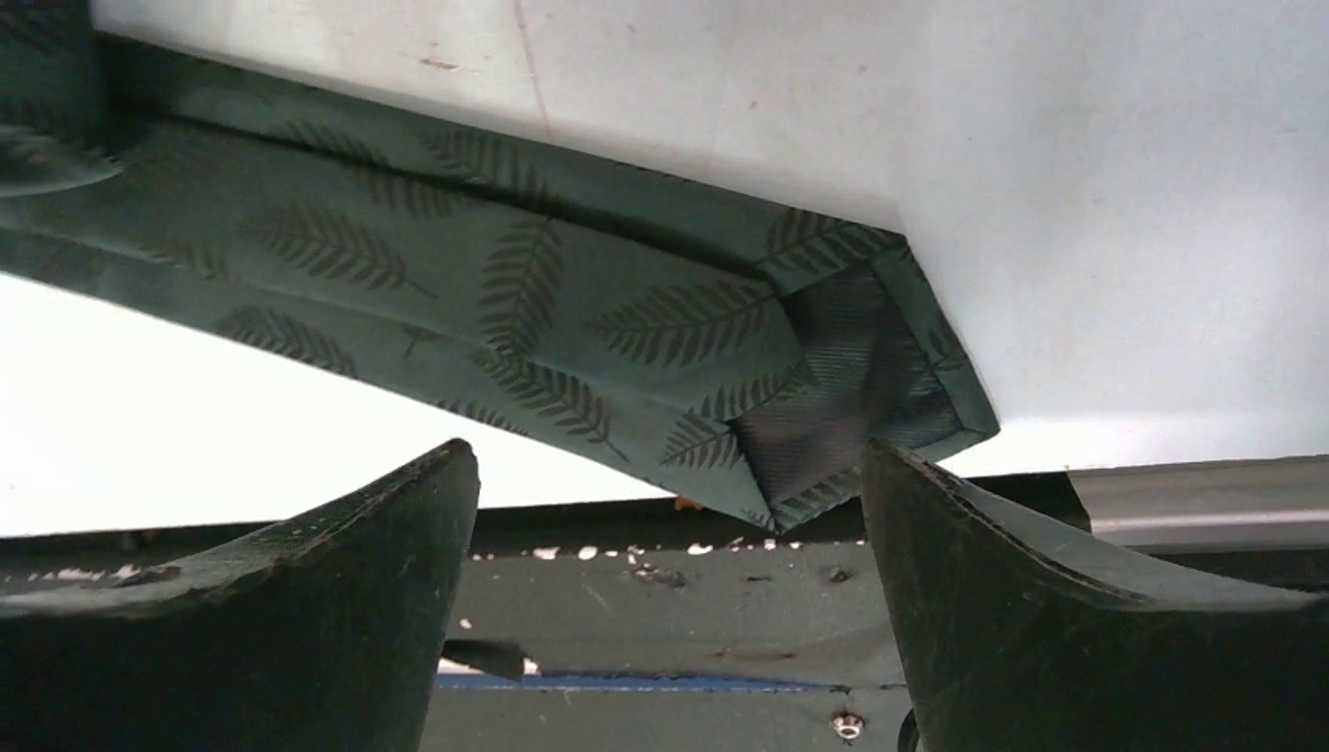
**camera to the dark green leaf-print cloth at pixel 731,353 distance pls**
Somewhere near 138 millimetres.

